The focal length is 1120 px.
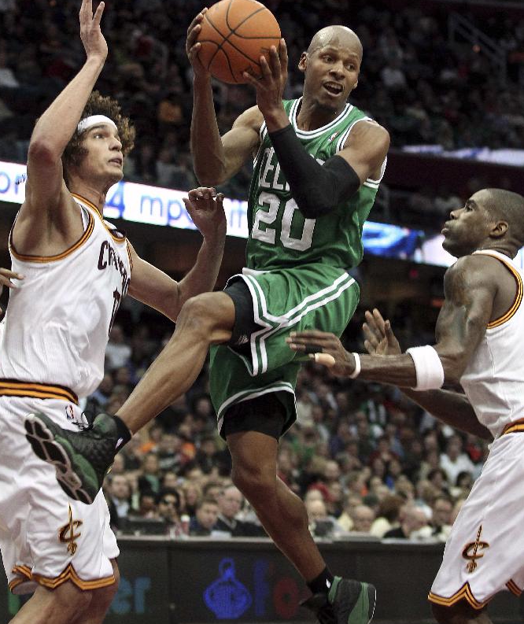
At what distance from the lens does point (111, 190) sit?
13915 mm

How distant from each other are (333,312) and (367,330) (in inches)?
7.6

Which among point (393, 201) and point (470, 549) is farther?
point (393, 201)

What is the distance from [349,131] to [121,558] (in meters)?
5.30

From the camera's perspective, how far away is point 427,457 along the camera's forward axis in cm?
1528

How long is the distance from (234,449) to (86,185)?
1331mm

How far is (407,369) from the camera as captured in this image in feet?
14.4

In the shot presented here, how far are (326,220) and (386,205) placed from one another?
46.0 feet

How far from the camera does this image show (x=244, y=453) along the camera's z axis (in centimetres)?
492

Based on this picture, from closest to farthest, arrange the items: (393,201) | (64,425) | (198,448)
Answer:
1. (64,425)
2. (198,448)
3. (393,201)

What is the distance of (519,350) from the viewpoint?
4.70 metres

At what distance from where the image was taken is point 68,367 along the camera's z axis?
172 inches

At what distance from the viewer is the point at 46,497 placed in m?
4.14

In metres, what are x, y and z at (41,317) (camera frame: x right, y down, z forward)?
(-0.86, 0.02, 4.35)

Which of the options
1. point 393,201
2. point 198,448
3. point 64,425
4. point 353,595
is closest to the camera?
point 64,425

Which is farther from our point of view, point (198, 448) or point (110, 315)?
point (198, 448)

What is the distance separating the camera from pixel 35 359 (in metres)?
4.32

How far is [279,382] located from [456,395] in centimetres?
87

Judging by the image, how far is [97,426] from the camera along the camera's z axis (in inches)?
159

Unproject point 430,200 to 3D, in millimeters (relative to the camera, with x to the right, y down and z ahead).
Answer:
(3030, -2006, 20135)

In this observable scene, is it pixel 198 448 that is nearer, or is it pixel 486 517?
pixel 486 517

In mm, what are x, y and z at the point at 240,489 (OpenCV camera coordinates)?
(-97, 797, 5010)

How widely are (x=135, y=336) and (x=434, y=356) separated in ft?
38.6
